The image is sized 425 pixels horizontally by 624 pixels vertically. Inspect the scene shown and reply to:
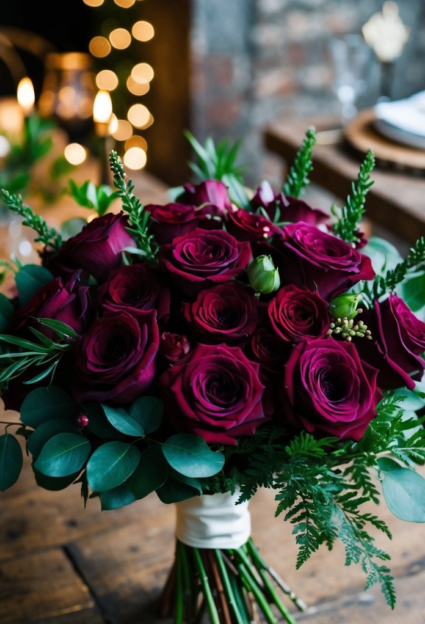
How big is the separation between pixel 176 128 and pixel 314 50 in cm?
61

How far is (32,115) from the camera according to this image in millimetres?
1739

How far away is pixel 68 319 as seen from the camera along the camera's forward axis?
626 mm

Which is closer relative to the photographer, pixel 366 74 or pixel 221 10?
pixel 366 74

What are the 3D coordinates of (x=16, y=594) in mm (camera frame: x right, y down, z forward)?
(-216, 311, 825)

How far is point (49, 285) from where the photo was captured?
25.8 inches

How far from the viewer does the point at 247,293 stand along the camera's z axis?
0.62 meters

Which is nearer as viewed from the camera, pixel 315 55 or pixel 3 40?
pixel 3 40

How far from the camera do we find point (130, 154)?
10.9 feet

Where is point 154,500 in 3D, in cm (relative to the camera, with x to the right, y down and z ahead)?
(-7, 24, 97)

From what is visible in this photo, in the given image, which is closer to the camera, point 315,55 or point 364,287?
point 364,287

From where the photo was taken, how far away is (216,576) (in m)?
0.73

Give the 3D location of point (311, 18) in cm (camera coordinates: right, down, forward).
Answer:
(38, -111, 289)

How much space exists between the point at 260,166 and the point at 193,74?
47 centimetres

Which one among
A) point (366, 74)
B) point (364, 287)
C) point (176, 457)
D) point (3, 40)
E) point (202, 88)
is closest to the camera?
point (176, 457)

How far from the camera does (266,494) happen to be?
990mm

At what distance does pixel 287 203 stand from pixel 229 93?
228cm

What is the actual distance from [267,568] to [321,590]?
0.11 meters

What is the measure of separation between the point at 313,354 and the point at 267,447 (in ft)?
0.27

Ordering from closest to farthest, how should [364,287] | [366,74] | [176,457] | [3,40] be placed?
[176,457] < [364,287] < [366,74] < [3,40]

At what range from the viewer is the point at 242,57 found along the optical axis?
2863mm

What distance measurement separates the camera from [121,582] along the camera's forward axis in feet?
2.78

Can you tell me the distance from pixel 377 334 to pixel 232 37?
95.5 inches
